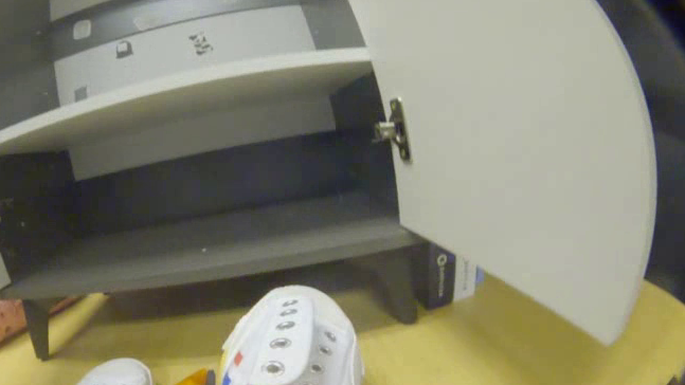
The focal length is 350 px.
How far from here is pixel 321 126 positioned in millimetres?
568

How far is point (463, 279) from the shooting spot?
0.42 m

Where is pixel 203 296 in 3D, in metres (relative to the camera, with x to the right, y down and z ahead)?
(-0.196, 0.173, 0.442)

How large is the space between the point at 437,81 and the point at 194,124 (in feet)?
1.32

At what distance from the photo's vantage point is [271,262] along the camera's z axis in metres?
0.29

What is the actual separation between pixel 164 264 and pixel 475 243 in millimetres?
275

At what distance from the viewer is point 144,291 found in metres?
0.46

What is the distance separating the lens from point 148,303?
1.374 ft

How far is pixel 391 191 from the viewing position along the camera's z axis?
0.39m

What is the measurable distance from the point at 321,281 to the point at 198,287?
7.62 inches

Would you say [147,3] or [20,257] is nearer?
[20,257]

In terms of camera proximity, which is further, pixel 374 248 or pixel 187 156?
pixel 187 156

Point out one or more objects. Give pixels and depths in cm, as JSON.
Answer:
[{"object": "open shoe cabinet", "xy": [197, 249], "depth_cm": 32.8}, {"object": "printed box", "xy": [450, 275], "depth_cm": 40.5}]

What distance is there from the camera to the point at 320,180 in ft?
1.92

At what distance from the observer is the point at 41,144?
29.8 cm

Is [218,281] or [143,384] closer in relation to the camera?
[143,384]

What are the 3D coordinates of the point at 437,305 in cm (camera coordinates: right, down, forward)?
(13.0, 15.1, 40.1)

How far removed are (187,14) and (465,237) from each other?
600 mm
